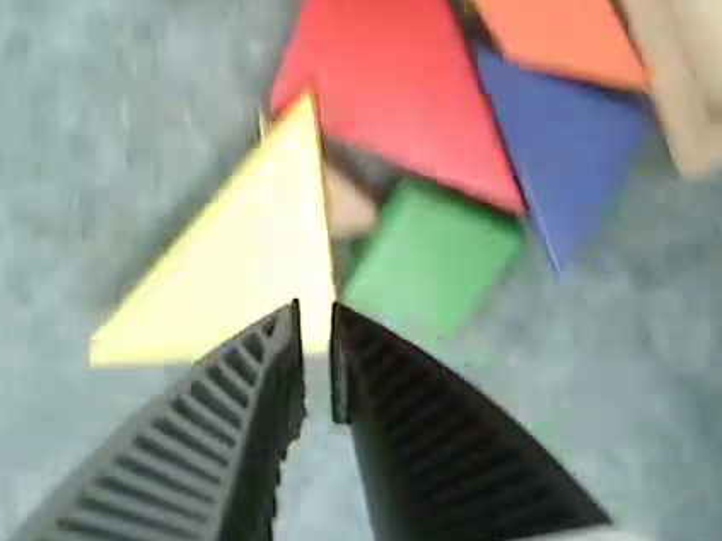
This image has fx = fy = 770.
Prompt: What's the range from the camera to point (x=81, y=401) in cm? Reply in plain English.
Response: Close to 23.8 cm.

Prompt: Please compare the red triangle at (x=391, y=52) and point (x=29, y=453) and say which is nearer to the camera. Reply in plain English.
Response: That would be the red triangle at (x=391, y=52).

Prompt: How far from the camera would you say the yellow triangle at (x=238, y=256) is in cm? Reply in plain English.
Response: It's about 20.5 cm away.

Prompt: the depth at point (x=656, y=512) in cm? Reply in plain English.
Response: About 24.9 cm from the camera.

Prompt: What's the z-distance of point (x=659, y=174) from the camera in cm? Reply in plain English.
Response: Close to 20.0 cm.

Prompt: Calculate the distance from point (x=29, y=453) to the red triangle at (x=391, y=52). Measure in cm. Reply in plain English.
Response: Close to 16.7 cm.

